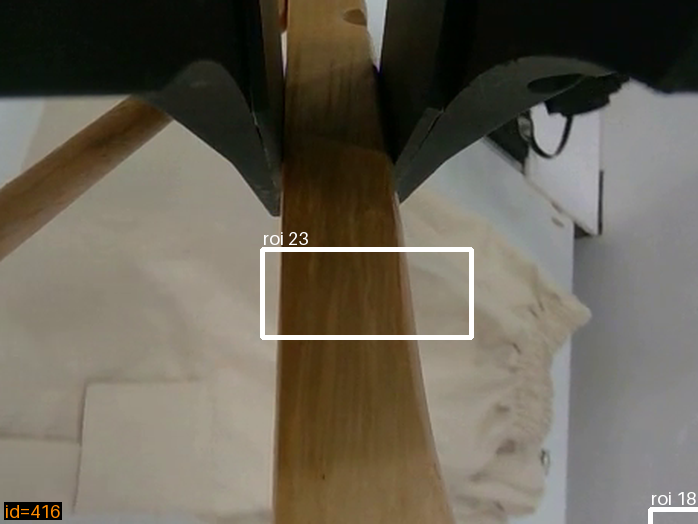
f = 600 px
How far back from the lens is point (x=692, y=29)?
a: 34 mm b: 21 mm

a

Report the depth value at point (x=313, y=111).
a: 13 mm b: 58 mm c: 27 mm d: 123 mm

d

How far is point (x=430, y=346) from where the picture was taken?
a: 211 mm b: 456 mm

b

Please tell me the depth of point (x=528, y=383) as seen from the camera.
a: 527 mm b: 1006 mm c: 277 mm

a

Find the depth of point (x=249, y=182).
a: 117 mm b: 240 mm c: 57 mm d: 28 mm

a

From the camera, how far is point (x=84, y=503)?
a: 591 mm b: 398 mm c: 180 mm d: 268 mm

d

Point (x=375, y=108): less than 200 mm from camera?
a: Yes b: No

a

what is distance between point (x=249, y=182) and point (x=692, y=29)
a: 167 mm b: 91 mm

b

